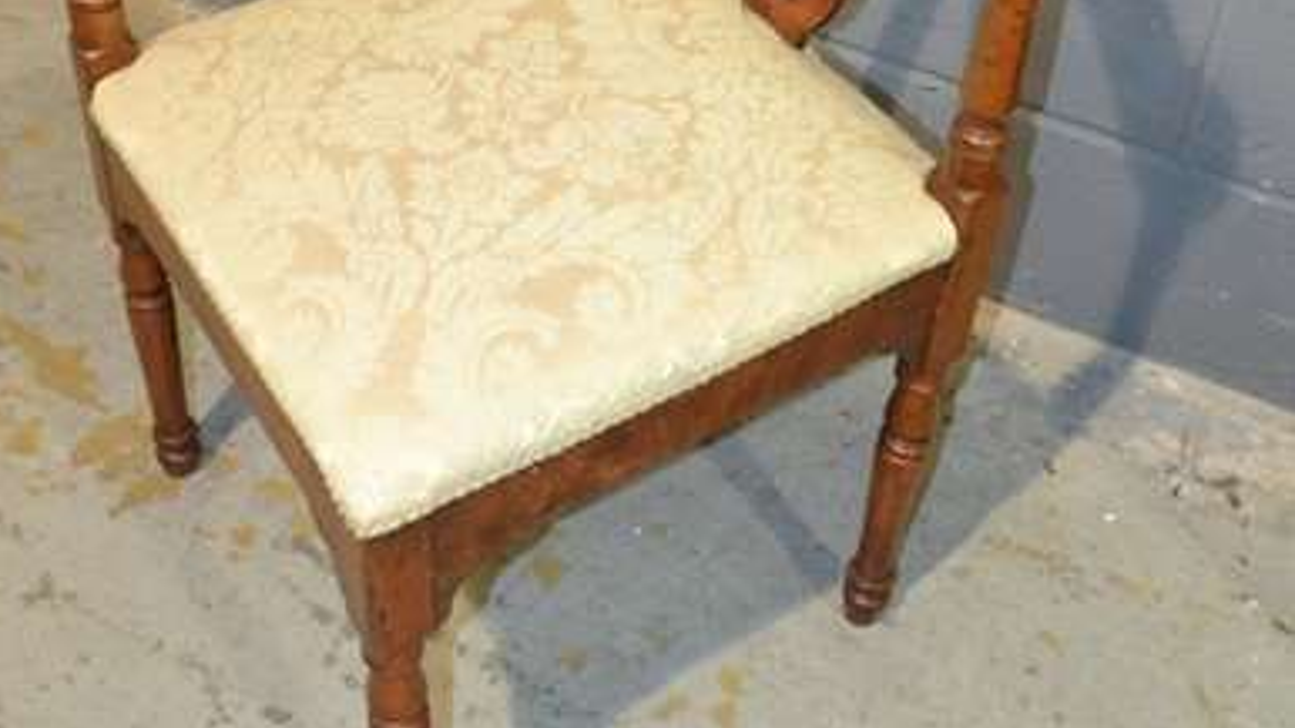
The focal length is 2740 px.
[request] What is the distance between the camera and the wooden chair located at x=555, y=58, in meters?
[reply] 1.847 m
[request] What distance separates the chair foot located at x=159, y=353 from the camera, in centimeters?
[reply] 207.8 cm
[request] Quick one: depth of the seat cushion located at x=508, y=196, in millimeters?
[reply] 1752 mm
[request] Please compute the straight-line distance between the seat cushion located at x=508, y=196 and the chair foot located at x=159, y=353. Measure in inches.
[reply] 17.5 in
